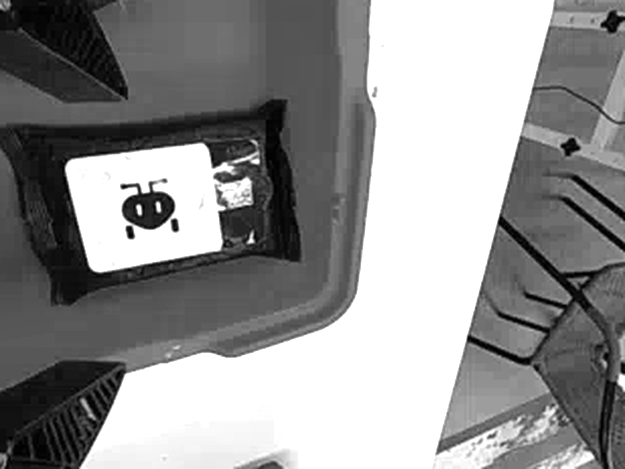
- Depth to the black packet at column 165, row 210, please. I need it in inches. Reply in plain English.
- I'd estimate 8.5 in.
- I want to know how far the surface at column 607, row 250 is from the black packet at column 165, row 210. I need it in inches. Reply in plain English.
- About 93.1 in apart.
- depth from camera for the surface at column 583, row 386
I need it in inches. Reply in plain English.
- Maybe 55.6 in.
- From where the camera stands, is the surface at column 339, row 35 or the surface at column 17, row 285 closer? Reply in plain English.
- It looks like the surface at column 339, row 35 is nearer.
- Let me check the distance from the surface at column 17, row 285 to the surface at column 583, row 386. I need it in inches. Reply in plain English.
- Approximately 63.7 in.
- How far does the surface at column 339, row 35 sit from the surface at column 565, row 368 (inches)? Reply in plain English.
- roughly 62.2 in
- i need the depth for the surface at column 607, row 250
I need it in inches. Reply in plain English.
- The surface at column 607, row 250 sits about 82.3 in away.
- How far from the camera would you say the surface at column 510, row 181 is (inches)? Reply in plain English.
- It's roughly 61.6 in from the lens.
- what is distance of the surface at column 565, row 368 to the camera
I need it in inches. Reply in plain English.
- 56.8 in from the camera.
